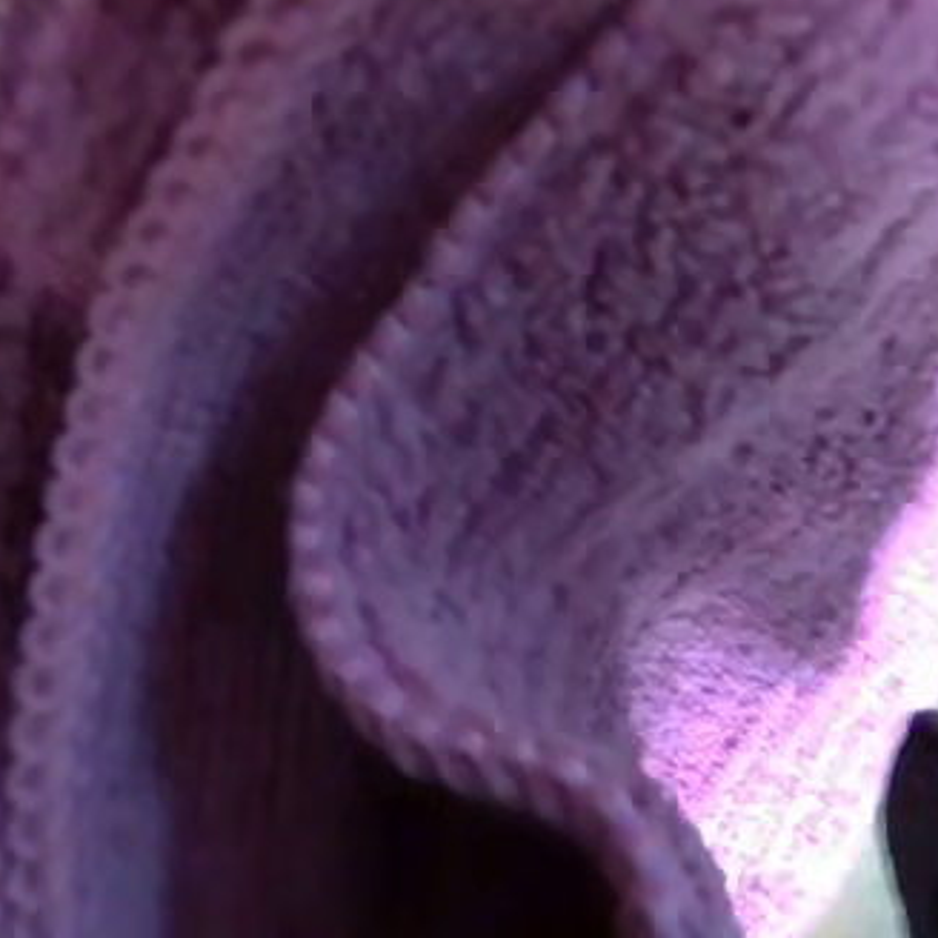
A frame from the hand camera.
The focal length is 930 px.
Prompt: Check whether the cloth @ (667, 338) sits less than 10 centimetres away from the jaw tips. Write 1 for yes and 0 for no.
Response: 1

